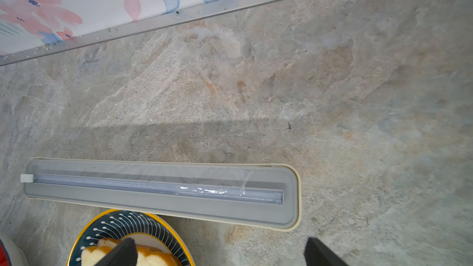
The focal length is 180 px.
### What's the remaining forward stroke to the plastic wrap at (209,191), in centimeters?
7.5 centimeters along the approach axis.

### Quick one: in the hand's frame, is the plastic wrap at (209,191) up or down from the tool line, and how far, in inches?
The gripper's vertical error to the plastic wrap at (209,191), expressed in its own frame, is 1.1 inches down.

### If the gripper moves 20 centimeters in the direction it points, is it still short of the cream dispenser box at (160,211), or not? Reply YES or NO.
NO

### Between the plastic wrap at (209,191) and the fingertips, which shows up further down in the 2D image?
In the 2D image, the fingertips appear further down.

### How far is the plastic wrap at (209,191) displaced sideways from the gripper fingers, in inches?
0.6 inches left to line up with the plastic wrap at (209,191).

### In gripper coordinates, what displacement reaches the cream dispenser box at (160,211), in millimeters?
Using the gripper's own axes, the move from the fingertips to the cream dispenser box at (160,211) is 69 millimeters left, 55 millimeters down and 77 millimeters forward.

